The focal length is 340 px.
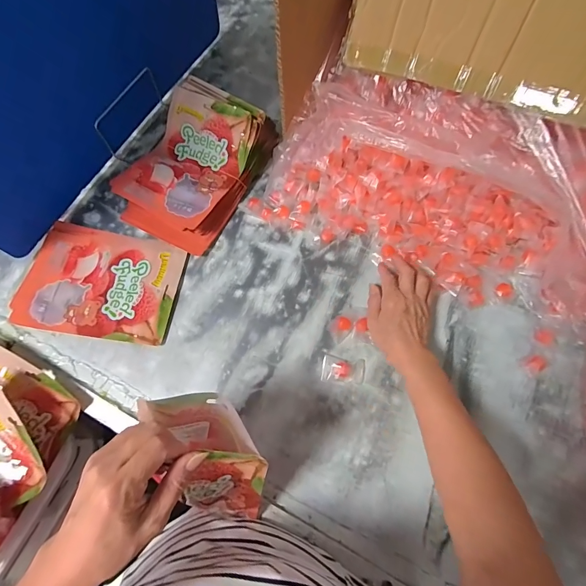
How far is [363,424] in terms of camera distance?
0.44 m

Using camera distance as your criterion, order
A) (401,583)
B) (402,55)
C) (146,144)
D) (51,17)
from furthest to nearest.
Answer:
(146,144), (51,17), (402,55), (401,583)

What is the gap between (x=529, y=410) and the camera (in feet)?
1.45

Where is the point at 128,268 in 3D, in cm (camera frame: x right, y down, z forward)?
(-25.2, -3.8, 51.8)

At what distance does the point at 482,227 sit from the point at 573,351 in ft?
0.70

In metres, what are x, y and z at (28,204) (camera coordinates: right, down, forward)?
(-0.413, -0.139, 0.526)

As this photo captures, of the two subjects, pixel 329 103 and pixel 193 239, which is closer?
pixel 329 103

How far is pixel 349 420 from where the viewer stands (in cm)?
44.1

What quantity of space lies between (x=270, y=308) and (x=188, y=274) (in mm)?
140

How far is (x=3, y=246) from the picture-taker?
0.49 m

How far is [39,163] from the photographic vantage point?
52.9cm

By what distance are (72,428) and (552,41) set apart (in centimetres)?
75.4

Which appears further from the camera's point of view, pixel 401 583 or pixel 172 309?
pixel 172 309

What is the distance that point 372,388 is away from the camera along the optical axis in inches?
17.94

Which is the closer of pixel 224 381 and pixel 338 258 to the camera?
pixel 224 381

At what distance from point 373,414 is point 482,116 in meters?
0.41

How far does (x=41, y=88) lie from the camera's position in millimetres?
493

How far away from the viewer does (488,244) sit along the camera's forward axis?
485 mm

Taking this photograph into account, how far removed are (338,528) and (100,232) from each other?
0.55m

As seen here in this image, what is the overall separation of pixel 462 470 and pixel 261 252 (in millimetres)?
379

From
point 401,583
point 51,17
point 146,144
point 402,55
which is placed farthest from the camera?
point 146,144

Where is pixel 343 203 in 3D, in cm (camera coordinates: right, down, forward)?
(7.9, -14.0, 52.5)

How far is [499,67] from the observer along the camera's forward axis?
39.8cm
